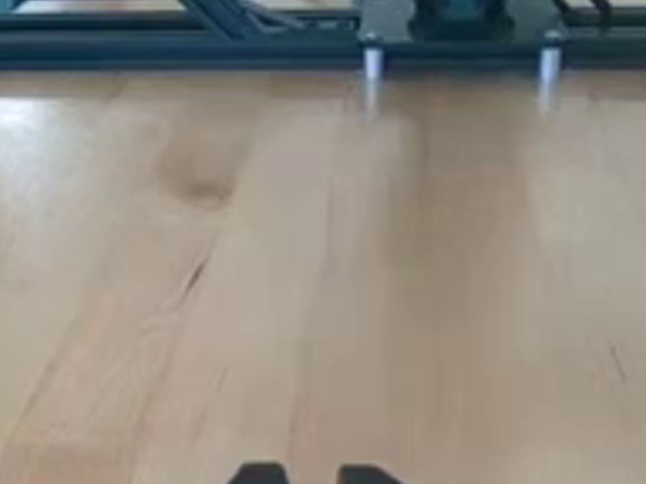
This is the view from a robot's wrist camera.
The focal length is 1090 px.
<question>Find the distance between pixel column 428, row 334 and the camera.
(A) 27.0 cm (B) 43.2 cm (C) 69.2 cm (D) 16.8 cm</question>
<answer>B</answer>
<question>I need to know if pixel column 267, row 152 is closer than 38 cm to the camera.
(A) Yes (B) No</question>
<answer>B</answer>
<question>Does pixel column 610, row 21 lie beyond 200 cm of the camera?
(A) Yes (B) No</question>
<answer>B</answer>
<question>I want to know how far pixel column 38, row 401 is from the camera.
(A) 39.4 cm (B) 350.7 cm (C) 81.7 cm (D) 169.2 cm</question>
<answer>A</answer>
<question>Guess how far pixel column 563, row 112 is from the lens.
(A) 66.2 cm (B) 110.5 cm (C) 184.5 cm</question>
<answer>A</answer>
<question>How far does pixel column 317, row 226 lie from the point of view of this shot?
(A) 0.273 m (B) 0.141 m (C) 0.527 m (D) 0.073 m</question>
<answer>C</answer>
